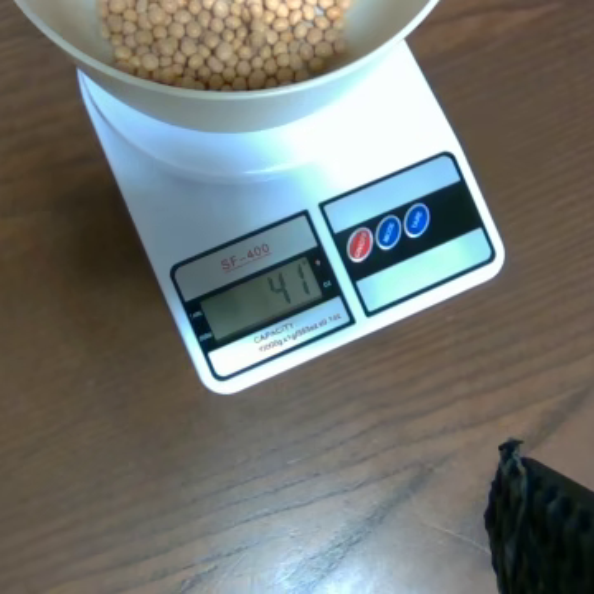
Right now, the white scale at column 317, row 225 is 167 mm from the gripper tips.
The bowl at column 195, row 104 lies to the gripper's left.
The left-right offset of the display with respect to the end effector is 17 mm to the right.
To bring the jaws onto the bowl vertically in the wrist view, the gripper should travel 53 mm up.
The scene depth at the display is 241 mm.
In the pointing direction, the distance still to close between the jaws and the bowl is 106 mm.
